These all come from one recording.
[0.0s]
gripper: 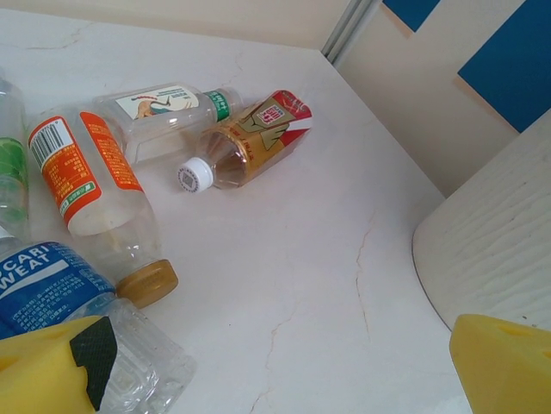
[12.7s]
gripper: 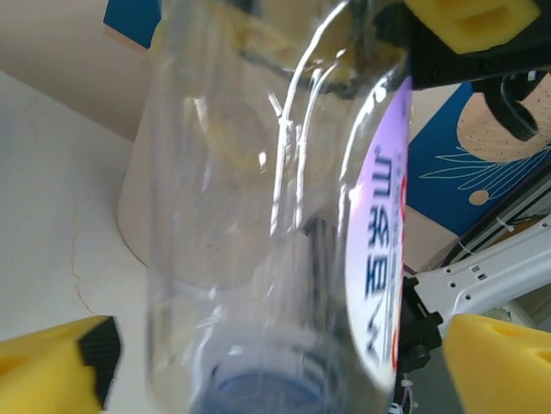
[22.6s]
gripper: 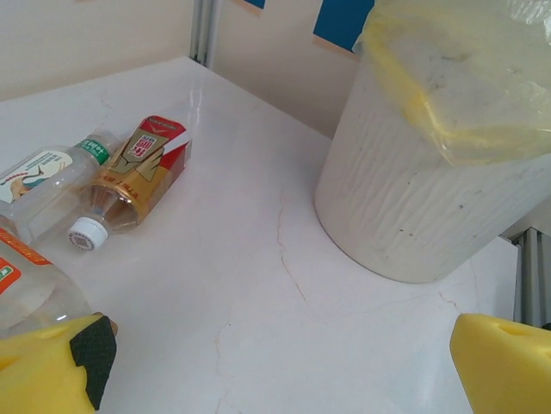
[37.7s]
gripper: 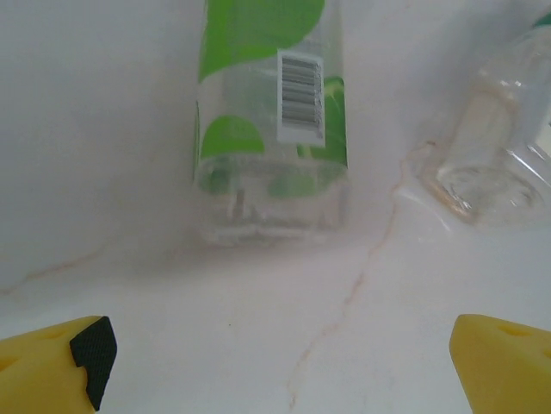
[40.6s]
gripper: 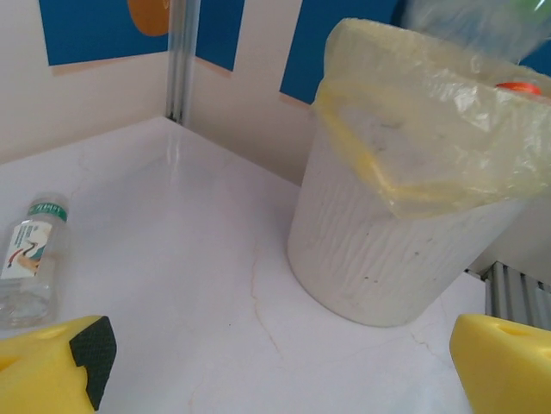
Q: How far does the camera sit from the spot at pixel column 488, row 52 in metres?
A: 0.478 meters
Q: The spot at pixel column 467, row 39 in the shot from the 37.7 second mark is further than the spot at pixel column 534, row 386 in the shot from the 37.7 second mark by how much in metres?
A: 0.160 meters
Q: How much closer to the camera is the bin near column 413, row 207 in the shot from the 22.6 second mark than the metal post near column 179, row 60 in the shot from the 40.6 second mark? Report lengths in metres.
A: 0.376 meters
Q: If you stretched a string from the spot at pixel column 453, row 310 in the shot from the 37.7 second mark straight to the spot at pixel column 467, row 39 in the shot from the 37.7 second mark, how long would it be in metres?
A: 0.176 meters
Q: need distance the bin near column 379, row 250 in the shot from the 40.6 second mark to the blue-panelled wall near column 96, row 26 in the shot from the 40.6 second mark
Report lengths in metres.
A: 0.547 meters
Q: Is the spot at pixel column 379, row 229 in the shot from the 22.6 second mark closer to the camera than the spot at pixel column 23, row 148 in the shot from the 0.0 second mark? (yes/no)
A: No
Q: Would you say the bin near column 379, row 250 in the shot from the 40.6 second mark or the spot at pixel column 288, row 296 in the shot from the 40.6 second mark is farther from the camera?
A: The spot at pixel column 288, row 296 in the shot from the 40.6 second mark
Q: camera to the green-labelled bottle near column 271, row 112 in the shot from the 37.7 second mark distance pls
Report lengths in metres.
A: 0.109 meters
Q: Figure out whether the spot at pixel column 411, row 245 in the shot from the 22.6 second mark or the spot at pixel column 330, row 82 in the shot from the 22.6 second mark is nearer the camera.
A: The spot at pixel column 411, row 245 in the shot from the 22.6 second mark
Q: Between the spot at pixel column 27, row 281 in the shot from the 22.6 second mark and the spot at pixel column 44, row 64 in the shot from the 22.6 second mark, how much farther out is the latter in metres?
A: 0.239 meters
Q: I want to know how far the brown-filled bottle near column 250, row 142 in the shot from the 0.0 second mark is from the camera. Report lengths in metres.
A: 0.320 meters
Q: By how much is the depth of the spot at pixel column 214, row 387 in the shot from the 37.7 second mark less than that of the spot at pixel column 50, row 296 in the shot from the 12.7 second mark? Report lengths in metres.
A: 0.178 meters
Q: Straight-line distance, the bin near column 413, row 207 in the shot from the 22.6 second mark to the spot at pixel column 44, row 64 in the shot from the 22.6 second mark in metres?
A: 0.537 meters
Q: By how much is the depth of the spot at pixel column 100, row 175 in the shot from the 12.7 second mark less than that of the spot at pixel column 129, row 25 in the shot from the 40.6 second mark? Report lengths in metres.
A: 0.114 meters
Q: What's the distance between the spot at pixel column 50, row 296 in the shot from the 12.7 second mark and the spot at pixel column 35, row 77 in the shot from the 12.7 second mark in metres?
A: 0.459 meters
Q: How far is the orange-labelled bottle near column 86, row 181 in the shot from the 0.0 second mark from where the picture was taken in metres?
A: 0.228 meters
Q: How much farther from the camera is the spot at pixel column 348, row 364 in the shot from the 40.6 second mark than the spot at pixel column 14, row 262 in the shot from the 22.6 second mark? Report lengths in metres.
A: 0.121 meters
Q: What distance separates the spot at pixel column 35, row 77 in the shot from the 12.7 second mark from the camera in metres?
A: 0.588 meters
